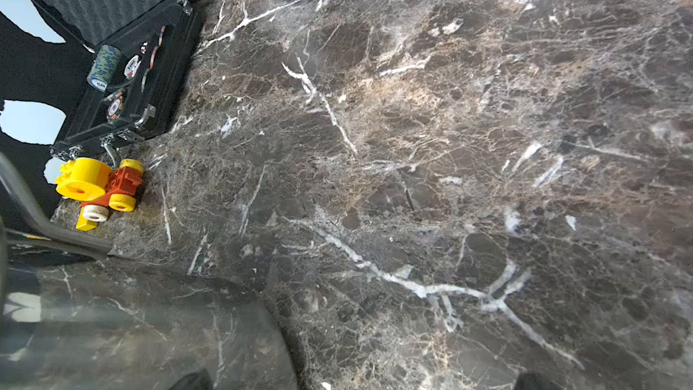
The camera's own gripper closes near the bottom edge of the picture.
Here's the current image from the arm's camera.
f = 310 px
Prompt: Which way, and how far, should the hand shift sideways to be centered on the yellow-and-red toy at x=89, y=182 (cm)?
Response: Left: 33.2 cm

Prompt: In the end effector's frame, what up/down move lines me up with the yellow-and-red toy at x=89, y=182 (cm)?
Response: Down: 5.7 cm

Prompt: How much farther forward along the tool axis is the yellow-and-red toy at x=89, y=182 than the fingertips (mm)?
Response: About 287 mm

